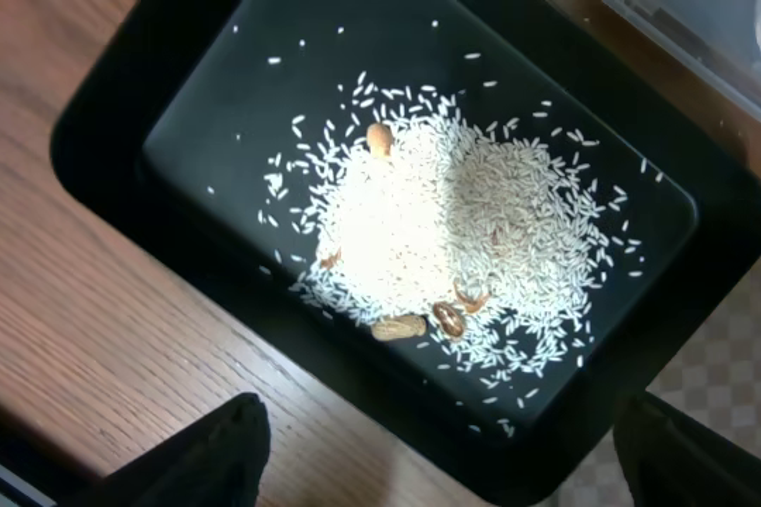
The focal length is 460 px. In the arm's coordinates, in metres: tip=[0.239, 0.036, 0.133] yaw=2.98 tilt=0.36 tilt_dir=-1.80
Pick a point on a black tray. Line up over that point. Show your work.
Black tray: at (157, 106)
Going straight down, the gripper lands at: (429, 295)
Error right in the image ~ -0.134 m
Error up in the image ~ 0.093 m
Image right, in the arm's axes = (cos(yaw), sin(yaw)) = (cos(2.98), sin(2.98)) = (-0.987, 0.161)
Image up, in the arm's axes = (-sin(yaw), cos(yaw)) = (-0.161, -0.987)
Move = error right * image right + error up * image up = -0.134 * (-0.987, 0.161) + 0.093 * (-0.161, -0.987) = (0.117, -0.113) m
New position = tip + move = (0.239, 0.036) + (0.117, -0.113) = (0.356, -0.077) m
Distance to move = sqrt(0.117**2 + (-0.113)**2) = 0.163 m
Already lined up (within 0.02 m)? 0.163 >= 0.02, so no
